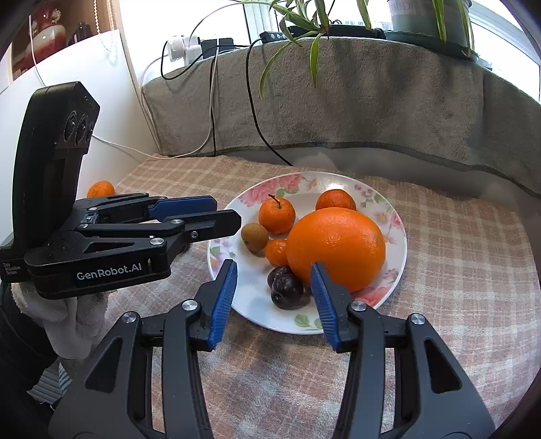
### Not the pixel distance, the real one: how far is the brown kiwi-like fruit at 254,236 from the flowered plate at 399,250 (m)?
0.129

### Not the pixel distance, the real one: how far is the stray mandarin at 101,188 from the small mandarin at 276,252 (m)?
0.388

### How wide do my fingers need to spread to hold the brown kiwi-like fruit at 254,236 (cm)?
2.4

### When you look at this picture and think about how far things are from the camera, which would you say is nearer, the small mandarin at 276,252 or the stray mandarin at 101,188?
small mandarin

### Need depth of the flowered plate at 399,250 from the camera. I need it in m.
0.146

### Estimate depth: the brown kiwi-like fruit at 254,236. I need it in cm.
19.0

